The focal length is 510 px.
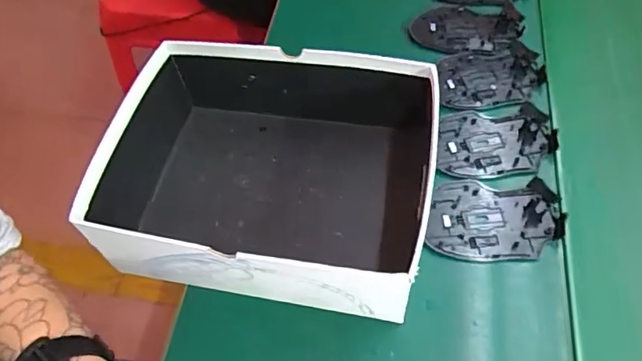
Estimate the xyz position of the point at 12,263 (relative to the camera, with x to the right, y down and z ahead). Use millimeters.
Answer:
(-227, 61, 376)

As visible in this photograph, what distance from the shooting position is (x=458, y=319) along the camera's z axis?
385mm

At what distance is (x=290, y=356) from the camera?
1.238 feet

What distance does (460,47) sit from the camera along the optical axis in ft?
1.783

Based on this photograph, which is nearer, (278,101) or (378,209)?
(378,209)

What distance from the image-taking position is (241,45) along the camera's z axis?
1.448ft

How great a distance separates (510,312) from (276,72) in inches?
10.99

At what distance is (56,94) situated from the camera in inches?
58.92

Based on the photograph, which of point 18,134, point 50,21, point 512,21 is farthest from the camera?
point 50,21

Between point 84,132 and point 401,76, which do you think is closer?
point 401,76

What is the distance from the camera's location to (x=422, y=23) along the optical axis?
56.7 cm

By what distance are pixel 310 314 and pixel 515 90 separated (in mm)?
298

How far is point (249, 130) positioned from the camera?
1.647ft

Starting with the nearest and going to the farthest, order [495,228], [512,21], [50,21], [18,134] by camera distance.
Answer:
1. [495,228]
2. [512,21]
3. [18,134]
4. [50,21]

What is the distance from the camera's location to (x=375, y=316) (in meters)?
0.380

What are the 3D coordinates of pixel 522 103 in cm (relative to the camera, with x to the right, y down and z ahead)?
(19.4, -7.4, 48.8)

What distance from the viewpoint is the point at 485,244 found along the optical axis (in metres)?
0.415

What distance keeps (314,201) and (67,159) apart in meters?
1.250

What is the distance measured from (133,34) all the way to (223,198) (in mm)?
753

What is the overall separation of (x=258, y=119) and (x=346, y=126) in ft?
0.290

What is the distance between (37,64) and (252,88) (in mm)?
1355

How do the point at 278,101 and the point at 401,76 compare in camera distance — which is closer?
the point at 401,76

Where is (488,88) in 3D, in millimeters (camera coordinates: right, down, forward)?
(166, -91, 506)
